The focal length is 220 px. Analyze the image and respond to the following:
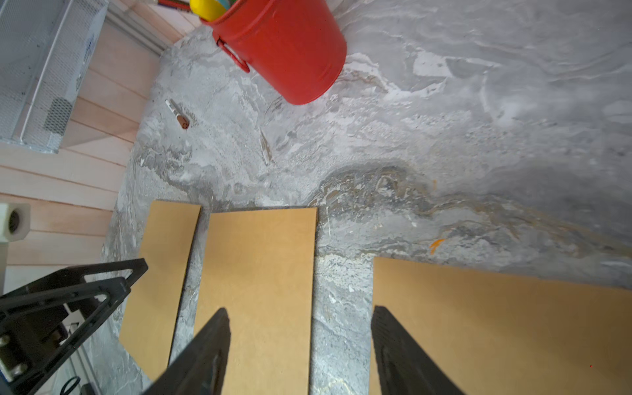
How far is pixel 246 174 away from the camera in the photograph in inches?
11.57

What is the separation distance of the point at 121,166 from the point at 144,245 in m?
0.306

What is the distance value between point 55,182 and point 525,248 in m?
0.793

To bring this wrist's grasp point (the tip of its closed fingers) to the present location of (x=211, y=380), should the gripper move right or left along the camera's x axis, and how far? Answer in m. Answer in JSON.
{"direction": "left", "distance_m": 0.033}

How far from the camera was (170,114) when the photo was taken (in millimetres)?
490

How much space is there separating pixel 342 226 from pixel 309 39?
0.161m

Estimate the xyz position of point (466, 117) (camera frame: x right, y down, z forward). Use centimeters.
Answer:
(12.1, -5.3, 16.3)

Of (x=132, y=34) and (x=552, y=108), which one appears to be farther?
(x=132, y=34)

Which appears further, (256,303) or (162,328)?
(162,328)

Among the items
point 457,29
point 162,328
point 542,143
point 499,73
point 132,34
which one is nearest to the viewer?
point 542,143

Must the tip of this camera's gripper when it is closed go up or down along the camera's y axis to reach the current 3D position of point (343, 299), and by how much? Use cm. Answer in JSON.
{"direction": "down", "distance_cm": 3.1}

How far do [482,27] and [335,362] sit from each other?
0.886 ft

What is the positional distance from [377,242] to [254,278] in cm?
14.0

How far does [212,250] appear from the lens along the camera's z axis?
0.298 metres

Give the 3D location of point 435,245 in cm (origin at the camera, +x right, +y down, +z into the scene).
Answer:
(9.4, 3.3, 15.7)

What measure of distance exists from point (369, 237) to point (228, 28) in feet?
0.627

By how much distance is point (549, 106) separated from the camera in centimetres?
13.8

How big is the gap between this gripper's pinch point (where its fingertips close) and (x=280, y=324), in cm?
13.6

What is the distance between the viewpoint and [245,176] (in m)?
0.294

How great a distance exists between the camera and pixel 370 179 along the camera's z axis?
0.194 m

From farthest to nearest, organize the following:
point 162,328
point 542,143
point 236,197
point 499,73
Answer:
point 162,328 > point 236,197 > point 499,73 > point 542,143

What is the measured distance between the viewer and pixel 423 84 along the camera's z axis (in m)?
0.186

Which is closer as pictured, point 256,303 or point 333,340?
point 333,340

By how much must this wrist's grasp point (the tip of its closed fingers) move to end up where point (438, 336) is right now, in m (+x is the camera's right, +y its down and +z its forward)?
(0.087, 0.035, 0.047)

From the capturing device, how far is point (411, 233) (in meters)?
0.167

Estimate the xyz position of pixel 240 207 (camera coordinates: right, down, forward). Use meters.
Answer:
(-0.082, 0.015, 0.287)

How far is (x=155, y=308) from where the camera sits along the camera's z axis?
1.135 ft
